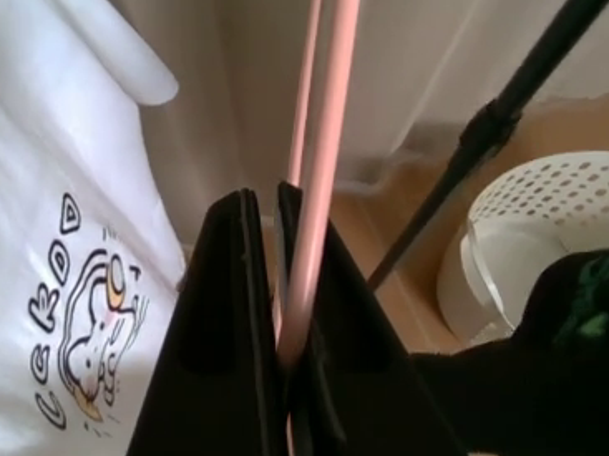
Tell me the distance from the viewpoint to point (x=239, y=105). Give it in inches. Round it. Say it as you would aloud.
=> Thirty-two inches
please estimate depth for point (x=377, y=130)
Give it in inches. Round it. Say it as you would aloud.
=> Forty-two inches
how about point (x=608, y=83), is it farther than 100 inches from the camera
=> No
